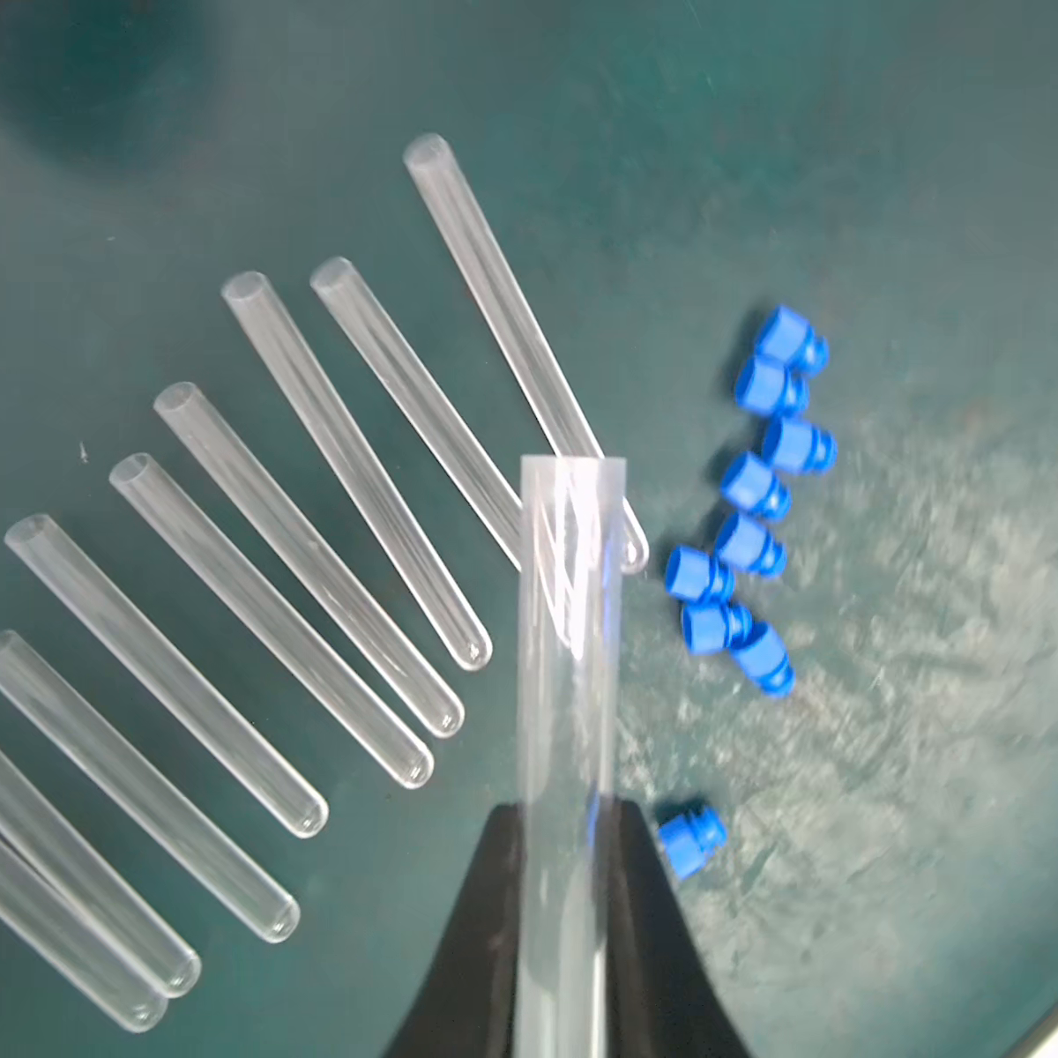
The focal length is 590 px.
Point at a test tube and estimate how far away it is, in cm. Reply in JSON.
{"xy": [38, 541], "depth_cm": 22.1}
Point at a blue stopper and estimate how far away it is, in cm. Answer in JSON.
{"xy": [756, 490], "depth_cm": 19.2}
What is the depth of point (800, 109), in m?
0.193
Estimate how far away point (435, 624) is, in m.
0.208
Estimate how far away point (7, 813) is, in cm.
22.5
